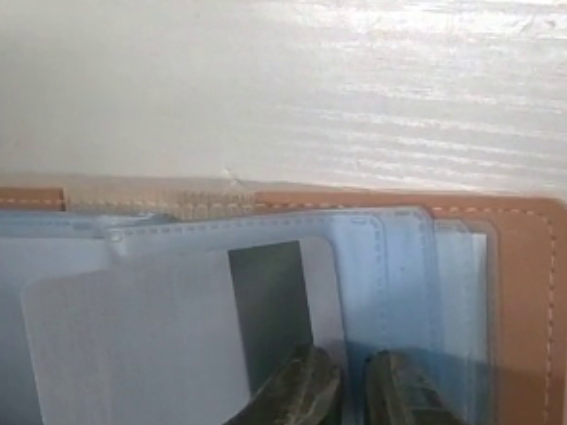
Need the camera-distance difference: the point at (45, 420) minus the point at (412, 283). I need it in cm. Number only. 3.2
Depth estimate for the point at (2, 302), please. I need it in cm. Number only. 18.5
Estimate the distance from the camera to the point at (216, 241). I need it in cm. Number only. 15.8
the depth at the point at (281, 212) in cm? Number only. 15.7
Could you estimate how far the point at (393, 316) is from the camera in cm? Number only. 14.6
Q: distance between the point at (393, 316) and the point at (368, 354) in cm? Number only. 0.8
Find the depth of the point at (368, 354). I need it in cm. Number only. 14.8
